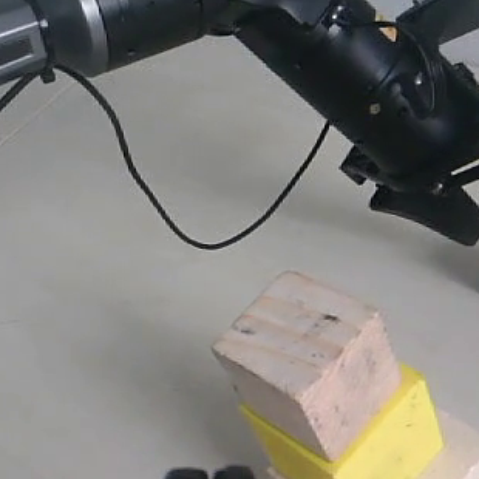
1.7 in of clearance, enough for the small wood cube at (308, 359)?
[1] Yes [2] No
2

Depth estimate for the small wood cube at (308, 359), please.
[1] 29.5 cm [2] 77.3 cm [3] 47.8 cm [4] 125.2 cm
1

